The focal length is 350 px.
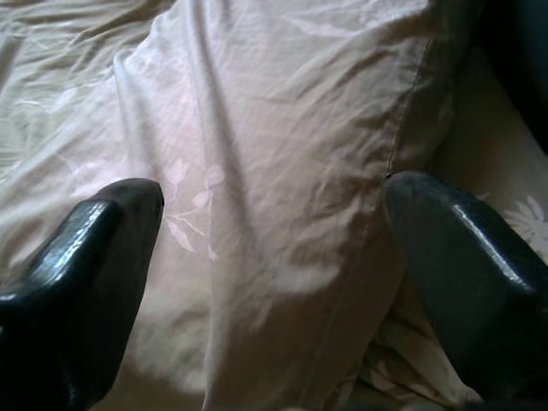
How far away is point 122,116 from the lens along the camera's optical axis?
0.330m

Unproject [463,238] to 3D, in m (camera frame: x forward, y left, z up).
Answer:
(0.069, -0.039, -0.007)

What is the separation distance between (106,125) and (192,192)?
5.71 inches

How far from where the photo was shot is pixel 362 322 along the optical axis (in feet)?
0.759

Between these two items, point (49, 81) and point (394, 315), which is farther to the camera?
point (49, 81)

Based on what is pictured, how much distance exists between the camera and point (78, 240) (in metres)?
0.063

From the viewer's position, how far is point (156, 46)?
0.387 meters

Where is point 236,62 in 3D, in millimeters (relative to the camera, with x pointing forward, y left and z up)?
(330, 34, 134)

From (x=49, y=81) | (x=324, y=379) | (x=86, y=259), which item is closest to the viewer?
(x=86, y=259)

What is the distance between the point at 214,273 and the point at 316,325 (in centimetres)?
6.7

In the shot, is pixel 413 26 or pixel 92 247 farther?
pixel 413 26

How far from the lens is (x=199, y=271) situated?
8.26 inches

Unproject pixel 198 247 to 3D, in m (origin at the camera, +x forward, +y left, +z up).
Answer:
(0.221, 0.048, -0.028)

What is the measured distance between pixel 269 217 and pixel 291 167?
4.2 cm

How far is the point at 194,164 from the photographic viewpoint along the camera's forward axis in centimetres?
26.7

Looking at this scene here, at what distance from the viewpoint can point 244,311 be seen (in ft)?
0.609

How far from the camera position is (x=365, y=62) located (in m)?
0.280

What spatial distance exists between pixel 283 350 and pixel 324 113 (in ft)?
0.553

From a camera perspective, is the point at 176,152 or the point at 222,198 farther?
the point at 176,152

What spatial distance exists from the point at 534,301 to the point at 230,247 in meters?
0.168

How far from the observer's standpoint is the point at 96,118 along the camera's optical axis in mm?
342

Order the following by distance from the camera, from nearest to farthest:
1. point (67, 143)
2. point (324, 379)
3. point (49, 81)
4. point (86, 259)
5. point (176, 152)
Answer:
point (86, 259) → point (324, 379) → point (176, 152) → point (67, 143) → point (49, 81)

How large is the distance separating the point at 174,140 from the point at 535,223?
33.2 cm
